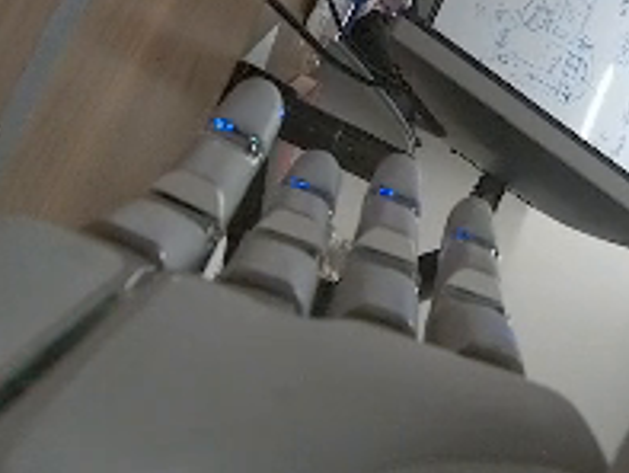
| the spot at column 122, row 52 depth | 0.343 m. |
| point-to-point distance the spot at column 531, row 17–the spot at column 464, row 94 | 1.480 m. |
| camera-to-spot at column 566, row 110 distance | 1.920 m. |
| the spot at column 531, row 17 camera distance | 1.913 m. |
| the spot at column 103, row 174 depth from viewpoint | 0.396 m. |
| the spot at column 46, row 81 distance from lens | 0.295 m. |
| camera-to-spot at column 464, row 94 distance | 0.597 m. |
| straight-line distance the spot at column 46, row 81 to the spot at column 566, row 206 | 0.498 m. |
